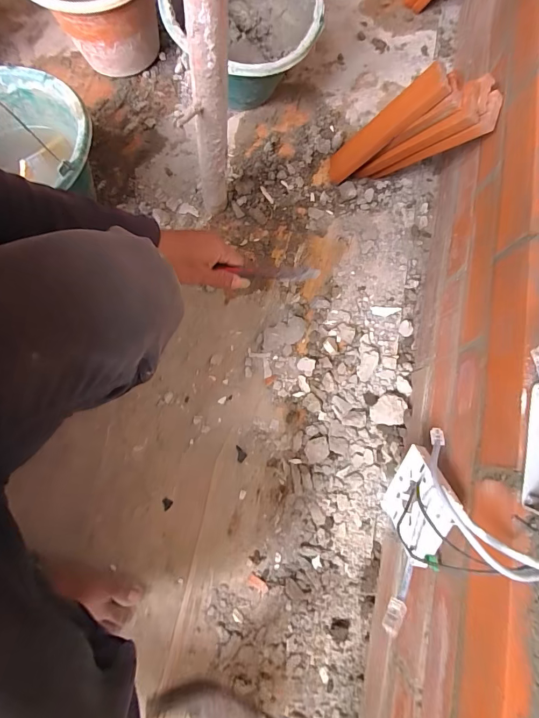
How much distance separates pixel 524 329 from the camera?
375 mm

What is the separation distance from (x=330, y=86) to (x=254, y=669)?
3.278 ft

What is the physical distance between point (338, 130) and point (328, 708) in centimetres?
90.7

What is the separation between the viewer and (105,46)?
62.2 centimetres

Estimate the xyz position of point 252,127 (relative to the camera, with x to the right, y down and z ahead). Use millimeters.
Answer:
(-36, -472, 703)

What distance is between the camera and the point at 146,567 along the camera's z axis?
570 mm

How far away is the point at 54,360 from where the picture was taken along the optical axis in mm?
269

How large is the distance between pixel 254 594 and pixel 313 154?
28.80 inches

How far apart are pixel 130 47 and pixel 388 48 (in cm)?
54.9

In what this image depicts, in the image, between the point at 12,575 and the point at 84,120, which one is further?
the point at 84,120

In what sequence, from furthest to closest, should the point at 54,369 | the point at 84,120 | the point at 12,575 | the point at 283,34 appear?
the point at 283,34 > the point at 84,120 > the point at 12,575 > the point at 54,369

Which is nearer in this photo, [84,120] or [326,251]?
[84,120]

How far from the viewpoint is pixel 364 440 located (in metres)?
0.60

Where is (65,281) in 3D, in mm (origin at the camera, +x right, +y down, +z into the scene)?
(-145, -57, 258)

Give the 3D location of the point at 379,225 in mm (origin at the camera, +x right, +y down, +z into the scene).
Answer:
(202, -253, 675)

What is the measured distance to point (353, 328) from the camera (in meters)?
0.63

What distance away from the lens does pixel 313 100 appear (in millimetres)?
721

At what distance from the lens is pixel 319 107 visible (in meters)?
0.71

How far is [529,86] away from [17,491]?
0.89 metres

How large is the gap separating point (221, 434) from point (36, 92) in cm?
60.6

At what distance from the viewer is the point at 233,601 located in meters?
0.57

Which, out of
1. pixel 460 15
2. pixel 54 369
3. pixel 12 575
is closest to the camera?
pixel 54 369

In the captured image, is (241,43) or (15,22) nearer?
(241,43)
